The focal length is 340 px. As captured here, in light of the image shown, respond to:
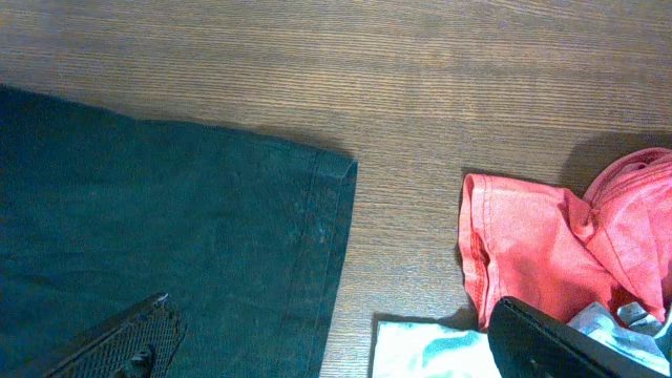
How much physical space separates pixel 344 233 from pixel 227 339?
0.113 m

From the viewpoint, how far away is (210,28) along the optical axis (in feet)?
0.875

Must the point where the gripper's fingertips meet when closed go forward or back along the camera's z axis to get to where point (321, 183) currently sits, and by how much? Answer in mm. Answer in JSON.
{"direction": "forward", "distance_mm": 160}

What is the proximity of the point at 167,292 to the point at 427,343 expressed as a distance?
19.2 centimetres

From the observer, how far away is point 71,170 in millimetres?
246

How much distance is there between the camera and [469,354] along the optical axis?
9.56 inches

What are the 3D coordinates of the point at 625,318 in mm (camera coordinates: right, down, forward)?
(210, 94, 242)

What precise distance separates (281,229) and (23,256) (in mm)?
183

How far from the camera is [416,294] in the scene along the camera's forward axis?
0.256 meters

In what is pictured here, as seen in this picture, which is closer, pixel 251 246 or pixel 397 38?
pixel 251 246

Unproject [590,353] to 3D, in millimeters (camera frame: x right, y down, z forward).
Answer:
(47, 30, 62)

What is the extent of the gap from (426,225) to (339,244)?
0.226 ft

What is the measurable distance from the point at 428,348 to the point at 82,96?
31.9 centimetres

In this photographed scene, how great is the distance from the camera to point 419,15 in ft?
0.918

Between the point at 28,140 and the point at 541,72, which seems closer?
the point at 28,140

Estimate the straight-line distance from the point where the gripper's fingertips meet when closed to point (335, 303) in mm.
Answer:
165

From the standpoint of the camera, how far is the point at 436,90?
27.4 cm

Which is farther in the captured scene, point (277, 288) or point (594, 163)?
point (594, 163)

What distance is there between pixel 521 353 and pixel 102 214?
26.7 cm

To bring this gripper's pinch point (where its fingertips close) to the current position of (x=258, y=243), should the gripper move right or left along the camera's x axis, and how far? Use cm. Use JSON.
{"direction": "left", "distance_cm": 5.4}

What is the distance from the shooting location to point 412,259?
258 mm

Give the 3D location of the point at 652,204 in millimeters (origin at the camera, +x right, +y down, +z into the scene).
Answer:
(240, 12, 253)

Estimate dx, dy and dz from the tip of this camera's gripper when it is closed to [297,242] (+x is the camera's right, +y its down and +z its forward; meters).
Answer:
(-0.026, 0.005, 0.157)

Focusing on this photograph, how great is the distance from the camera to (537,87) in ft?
0.920

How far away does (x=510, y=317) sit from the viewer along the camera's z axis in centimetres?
8.6
